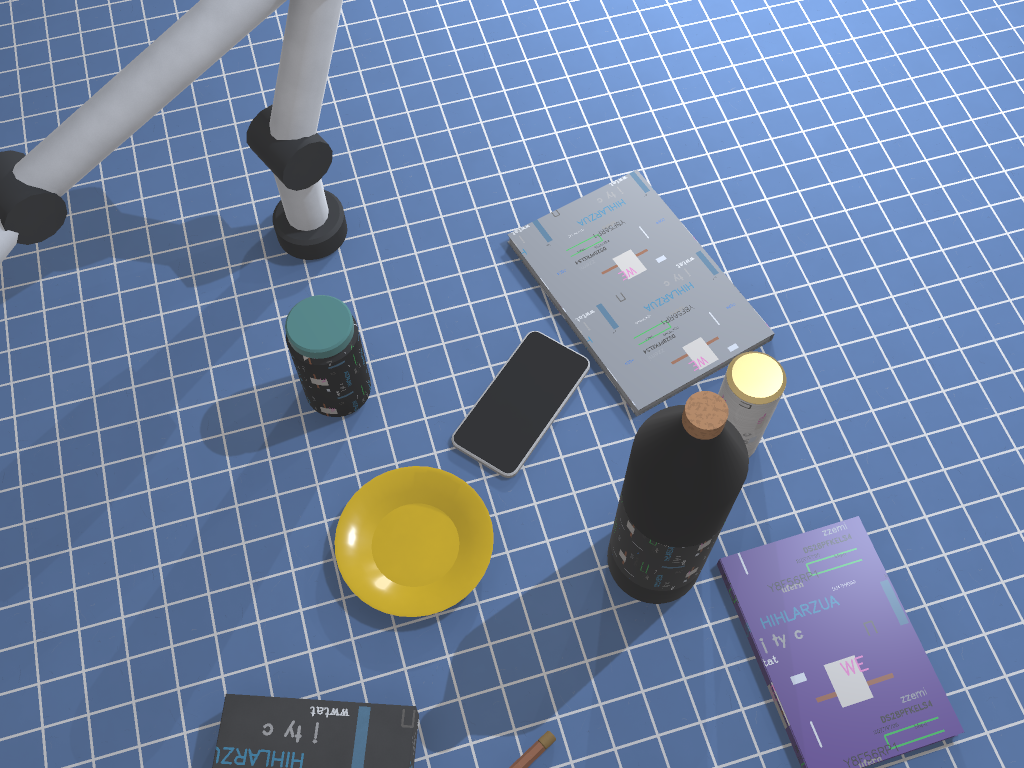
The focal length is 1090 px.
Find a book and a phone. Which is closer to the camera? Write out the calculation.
Book: at (837, 648), depth: about 96.9 cm
Phone: at (520, 404), depth: about 109.0 cm
Depths: 96.9 < 109.0
Closer to the camera: book
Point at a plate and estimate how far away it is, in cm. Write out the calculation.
Location: (414, 541)
Endpoints: (335, 541), (492, 541)
Size in pixels = 492 - 335 = 157 px
Physical size: about 14.6 cm
Depth = focal length * physical size / size in pixels = 1090 * 14.6 / 157 = 101.4 cm
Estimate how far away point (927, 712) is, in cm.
94.3
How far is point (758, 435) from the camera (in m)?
1.021
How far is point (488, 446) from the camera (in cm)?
106.9
